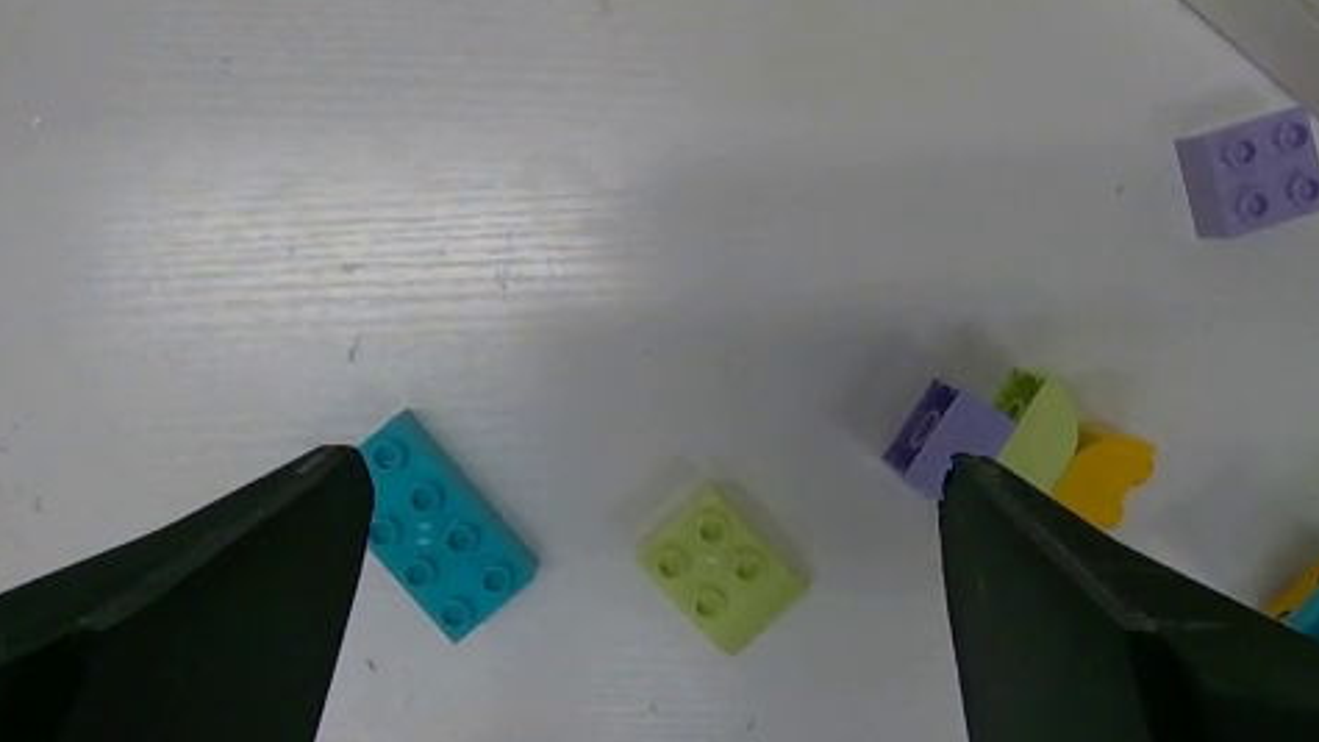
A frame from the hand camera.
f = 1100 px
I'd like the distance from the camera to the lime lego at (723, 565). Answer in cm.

32.2 cm

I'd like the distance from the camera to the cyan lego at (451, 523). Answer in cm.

31.9 cm

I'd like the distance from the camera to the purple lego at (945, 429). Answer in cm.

30.9 cm

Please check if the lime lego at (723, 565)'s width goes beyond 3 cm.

yes

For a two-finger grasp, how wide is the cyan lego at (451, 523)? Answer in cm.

3.6 cm

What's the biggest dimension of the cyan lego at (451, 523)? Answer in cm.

6.2 cm

